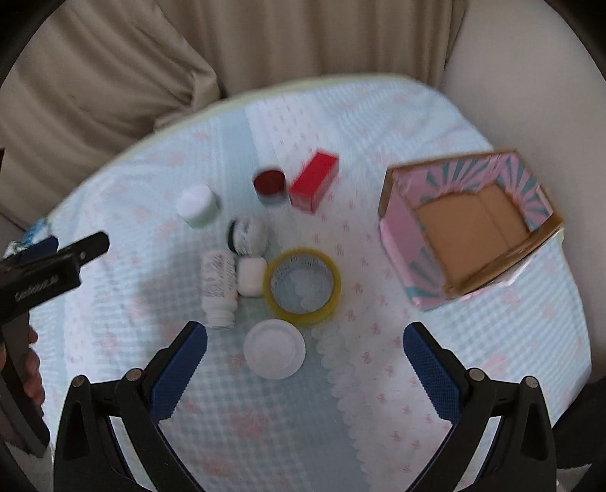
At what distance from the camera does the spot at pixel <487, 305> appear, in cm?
27.4 centimeters
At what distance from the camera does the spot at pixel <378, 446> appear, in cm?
20.6 centimeters
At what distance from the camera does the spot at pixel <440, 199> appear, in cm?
35.2 centimeters
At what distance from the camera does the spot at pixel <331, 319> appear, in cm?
28.8 centimeters
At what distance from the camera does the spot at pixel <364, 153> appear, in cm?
41.8 centimeters
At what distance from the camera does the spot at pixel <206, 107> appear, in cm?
54.3 centimeters
